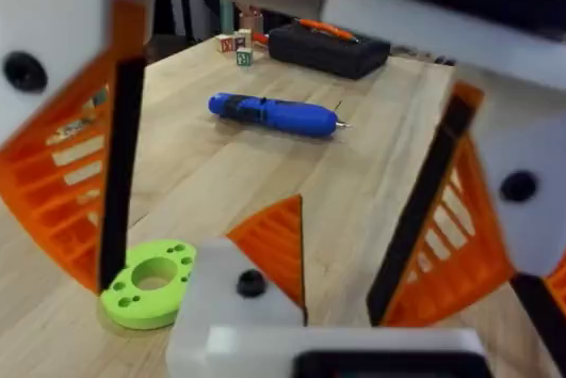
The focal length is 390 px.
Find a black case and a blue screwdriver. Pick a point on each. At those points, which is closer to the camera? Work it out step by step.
Black case: pixel (326, 47), depth ≈ 80.1 cm
Blue screwdriver: pixel (273, 114), depth ≈ 58.2 cm
Depths: 58.2 < 80.1
Closer: blue screwdriver
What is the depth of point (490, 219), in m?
0.140
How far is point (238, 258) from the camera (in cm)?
12.2
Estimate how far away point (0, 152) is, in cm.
13.2
